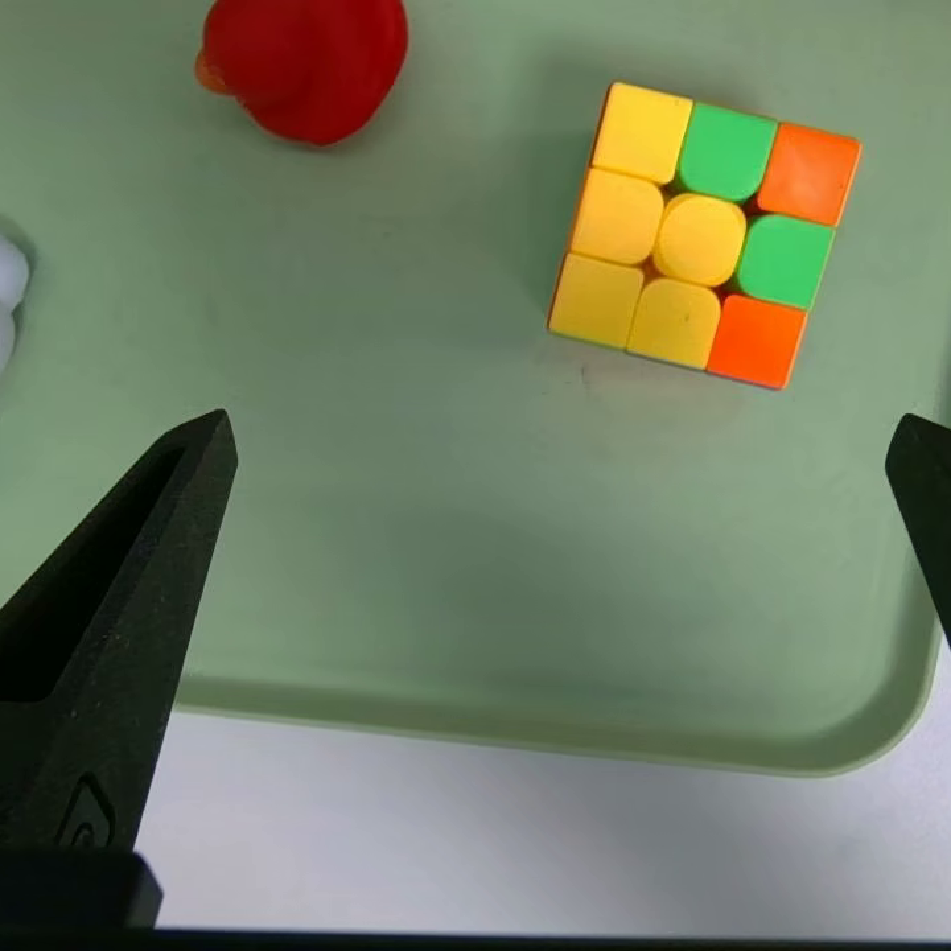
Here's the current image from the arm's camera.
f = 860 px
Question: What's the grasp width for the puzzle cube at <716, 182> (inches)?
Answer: 2.2

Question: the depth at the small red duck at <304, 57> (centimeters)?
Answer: 20.7

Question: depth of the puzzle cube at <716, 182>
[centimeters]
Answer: 18.3

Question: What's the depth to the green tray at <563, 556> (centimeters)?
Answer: 26.1

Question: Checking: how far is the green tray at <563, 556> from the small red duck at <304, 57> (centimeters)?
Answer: 15.3

